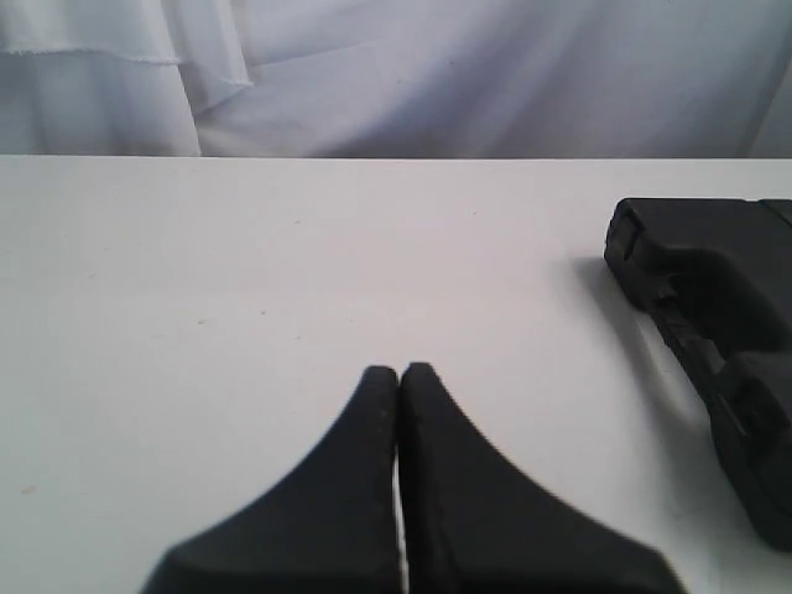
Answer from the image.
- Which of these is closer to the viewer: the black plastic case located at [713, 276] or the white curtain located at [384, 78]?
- the black plastic case
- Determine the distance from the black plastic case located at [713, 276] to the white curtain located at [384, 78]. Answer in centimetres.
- 56.0 cm
